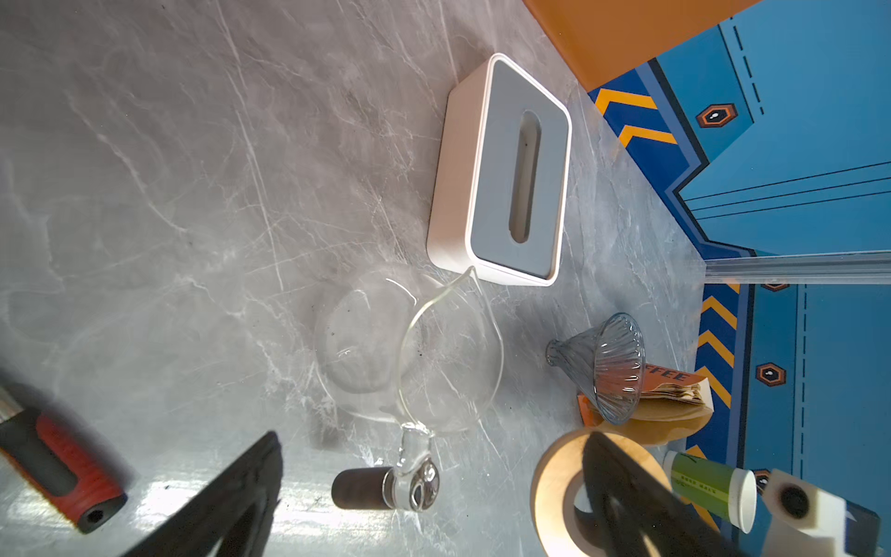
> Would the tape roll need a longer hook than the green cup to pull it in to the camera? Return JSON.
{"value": "no"}
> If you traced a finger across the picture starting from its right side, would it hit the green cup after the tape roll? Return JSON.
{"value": "no"}
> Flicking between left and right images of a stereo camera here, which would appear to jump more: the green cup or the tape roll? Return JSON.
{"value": "the tape roll"}
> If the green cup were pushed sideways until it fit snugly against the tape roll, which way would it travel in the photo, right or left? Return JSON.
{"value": "left"}
